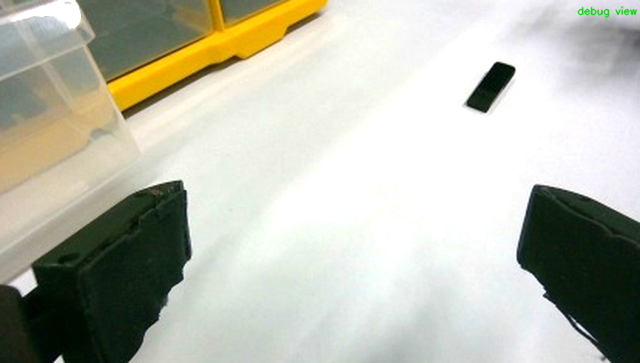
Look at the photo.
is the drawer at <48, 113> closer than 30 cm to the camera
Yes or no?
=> yes
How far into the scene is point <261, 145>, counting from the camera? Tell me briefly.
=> Looks like 21.6 cm.
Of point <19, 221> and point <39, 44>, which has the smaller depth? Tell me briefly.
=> Point <39, 44>, it seems.
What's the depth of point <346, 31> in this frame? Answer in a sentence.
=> It's 32.4 cm away.
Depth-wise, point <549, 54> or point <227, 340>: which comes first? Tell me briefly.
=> Looks like point <227, 340>.
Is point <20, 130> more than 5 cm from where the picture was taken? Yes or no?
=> yes
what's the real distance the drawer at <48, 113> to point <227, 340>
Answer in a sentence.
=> It's about 11.6 cm.
